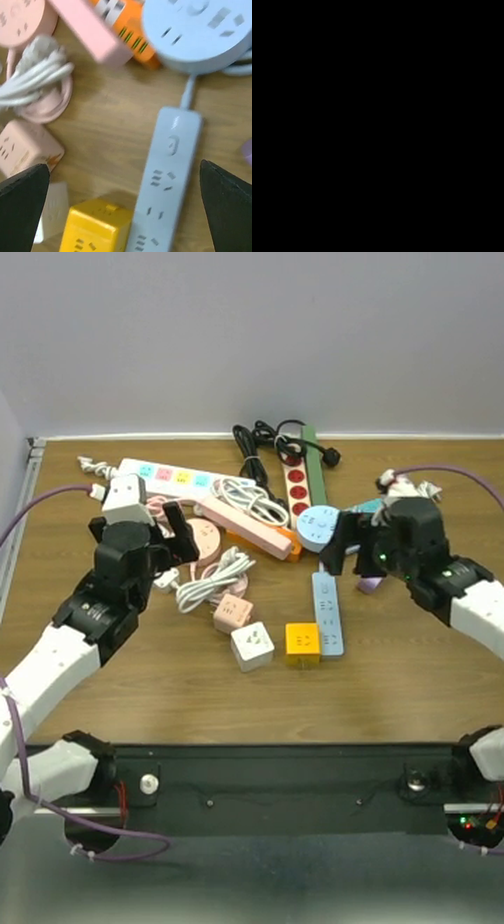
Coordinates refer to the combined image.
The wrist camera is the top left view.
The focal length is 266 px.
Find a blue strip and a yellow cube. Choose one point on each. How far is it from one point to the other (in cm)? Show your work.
Blue strip: at (164, 188), depth ~ 26.5 cm
Yellow cube: at (94, 240), depth ~ 25.5 cm
Gap across the image ~ 8.4 cm
Depth gap = 26.5 - 25.5 = 1.0 cm
Total distance = sqrt(gap across the image**2 + depth gap**2) = sqrt(8.4**2 + 1.0**2) = 8.5 cm
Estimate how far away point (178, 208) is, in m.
0.26
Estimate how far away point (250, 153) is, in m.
0.22
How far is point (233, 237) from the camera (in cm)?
9.9
